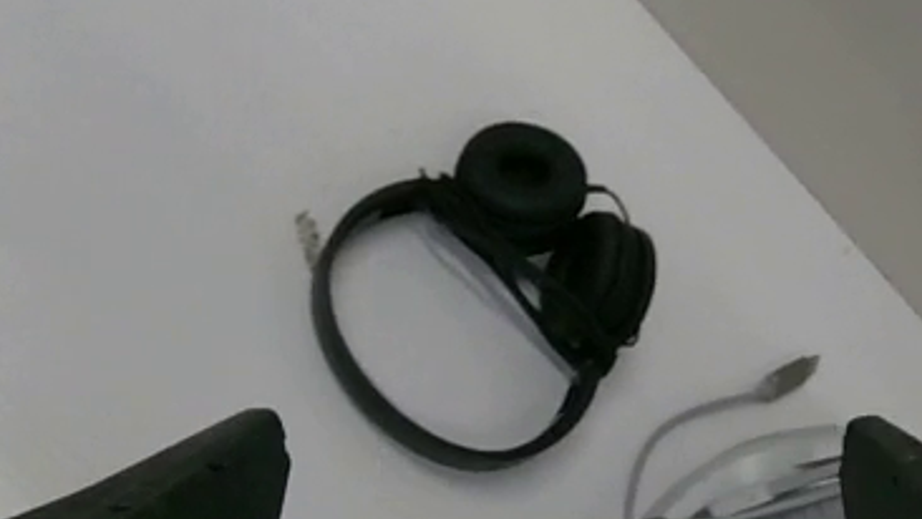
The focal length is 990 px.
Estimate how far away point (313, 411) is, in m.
0.441
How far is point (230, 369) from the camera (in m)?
0.429
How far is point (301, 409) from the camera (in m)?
0.438
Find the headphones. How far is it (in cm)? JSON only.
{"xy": [578, 270], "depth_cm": 49.1}
